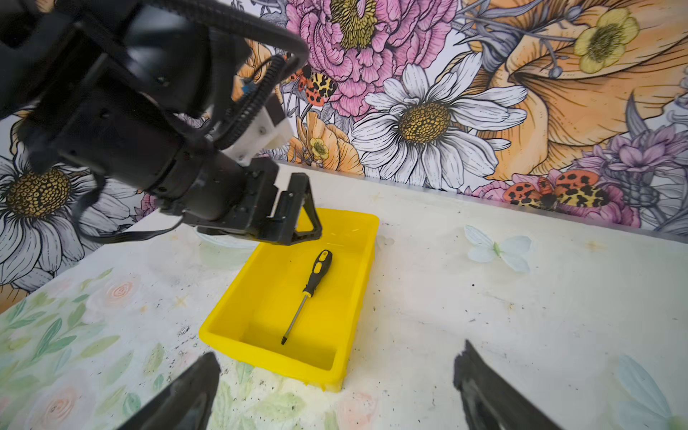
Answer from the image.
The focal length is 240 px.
Range to the spot at <422, 316>? Roughly is fine.
Answer:
It's about 13in away.
Depth to the spot at <131, 13>, please. Roughly is fine.
Answer:
That's 5in.
What's the camera's distance to the spot at <141, 84>? Roughly is fine.
Answer:
It's roughly 5in from the lens.
Depth of the spot at <324, 270> from the viewer? Roughly is fine.
Answer:
That's 16in.
So how far away from us is the spot at <90, 318> in this picture? Roughly is fine.
Answer:
Depth: 16in.
